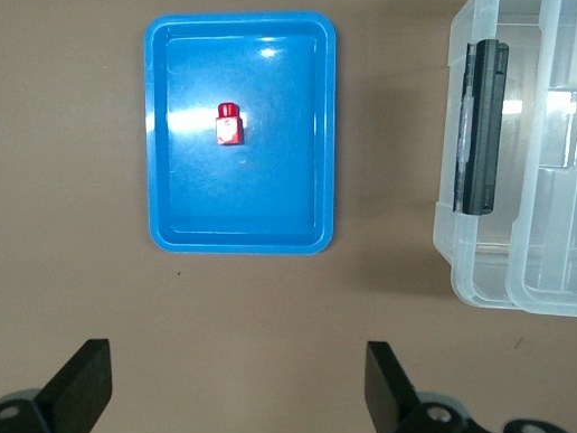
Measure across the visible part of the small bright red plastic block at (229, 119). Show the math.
Physical size ≈ 6.0 cm
Edge pixels: (229, 102), (229, 144)
Size in pixels = 144 - 102 = 42 px
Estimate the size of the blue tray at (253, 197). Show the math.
Physical size ≈ 33.2 cm
Edge pixels: (239, 13), (239, 252)
Size in pixels = 252 - 13 = 239 px
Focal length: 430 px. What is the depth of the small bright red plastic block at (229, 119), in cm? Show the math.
Depth = focal length · physical size / size in pixels = 430 · 6.0 / 42 = 61.4 cm
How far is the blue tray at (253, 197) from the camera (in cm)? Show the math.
Depth = focal length · physical size / size in pixels = 430 · 33.2 / 239 = 59.7 cm
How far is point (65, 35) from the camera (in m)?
0.634
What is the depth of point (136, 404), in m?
0.702
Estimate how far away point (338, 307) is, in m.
0.660
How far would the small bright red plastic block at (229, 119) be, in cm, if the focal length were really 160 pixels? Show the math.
Depth = focal length · physical size / size in pixels = 160 · 6.0 / 42 = 22.9 cm
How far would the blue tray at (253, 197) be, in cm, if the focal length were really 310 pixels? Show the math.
Depth = focal length · physical size / size in pixels = 310 · 33.2 / 239 = 43.1 cm
